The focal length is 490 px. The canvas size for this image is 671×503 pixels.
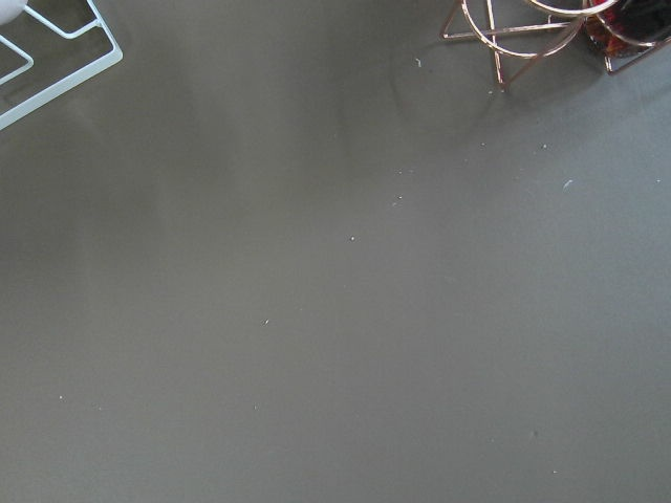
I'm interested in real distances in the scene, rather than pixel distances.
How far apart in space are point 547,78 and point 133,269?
0.35 metres

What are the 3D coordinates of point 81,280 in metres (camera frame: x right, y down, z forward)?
(-0.189, 0.019, 0.362)

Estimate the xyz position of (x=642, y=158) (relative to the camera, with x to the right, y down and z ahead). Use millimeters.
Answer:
(242, -76, 384)

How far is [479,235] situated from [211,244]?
205mm

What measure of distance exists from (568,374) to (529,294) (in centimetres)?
6.9

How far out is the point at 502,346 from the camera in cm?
37.7

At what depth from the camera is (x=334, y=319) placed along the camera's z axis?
371 mm

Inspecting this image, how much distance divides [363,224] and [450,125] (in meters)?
0.10

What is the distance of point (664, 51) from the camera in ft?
1.27

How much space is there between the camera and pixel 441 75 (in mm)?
377

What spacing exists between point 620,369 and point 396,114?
265 millimetres

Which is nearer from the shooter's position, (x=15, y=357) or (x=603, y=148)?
(x=15, y=357)

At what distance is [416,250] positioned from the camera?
0.38 meters

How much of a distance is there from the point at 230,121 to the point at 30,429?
10.75 inches

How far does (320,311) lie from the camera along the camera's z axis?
14.59 inches

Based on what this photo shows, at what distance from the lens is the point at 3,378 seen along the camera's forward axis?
0.36m

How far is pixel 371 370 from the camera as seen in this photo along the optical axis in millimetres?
372

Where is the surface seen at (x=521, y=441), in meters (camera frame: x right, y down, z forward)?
(0.143, 0.145, 0.377)

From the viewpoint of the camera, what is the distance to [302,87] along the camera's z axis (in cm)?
37.2
